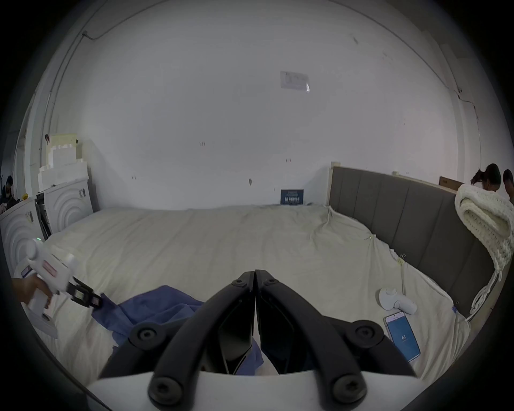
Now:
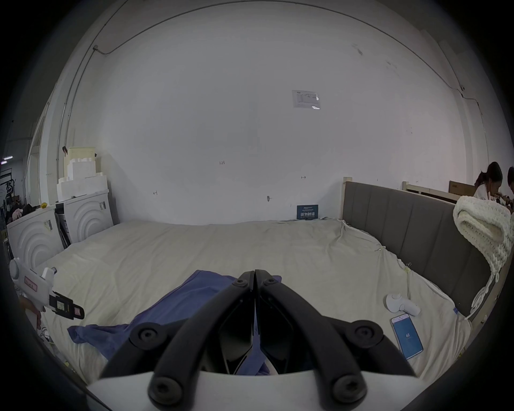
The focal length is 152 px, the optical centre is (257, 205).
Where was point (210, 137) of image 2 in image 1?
[191, 117]
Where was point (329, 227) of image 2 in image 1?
[315, 213]
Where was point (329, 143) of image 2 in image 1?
[318, 126]
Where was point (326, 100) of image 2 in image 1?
[317, 84]
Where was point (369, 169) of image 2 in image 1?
[359, 156]
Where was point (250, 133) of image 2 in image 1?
[233, 113]
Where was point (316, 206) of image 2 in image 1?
[302, 191]
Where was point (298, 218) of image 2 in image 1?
[281, 203]
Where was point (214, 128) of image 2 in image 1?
[196, 108]
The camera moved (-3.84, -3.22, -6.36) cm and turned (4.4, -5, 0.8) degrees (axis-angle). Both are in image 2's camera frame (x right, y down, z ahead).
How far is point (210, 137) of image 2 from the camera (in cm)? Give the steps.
Same point in image 1: (191, 117)
Lens distortion: too large to triangulate
Depth by eye ≈ 105.7 cm
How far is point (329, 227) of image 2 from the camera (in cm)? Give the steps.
Same point in image 1: (315, 213)
Lens distortion: too large to triangulate
Depth by eye ≈ 90.0 cm
